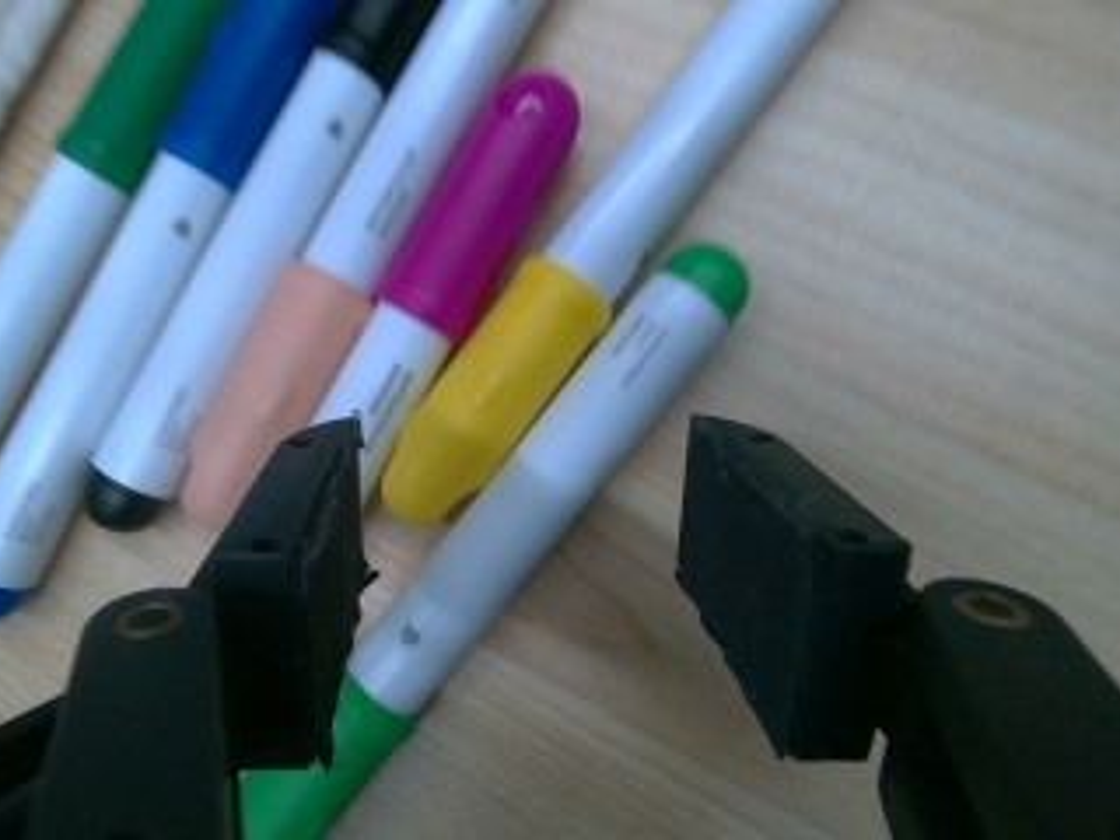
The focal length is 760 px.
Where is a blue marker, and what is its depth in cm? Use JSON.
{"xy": [26, 502], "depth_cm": 13.2}
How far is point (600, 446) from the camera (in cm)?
12.0
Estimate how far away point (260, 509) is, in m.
0.077
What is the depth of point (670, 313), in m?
0.118
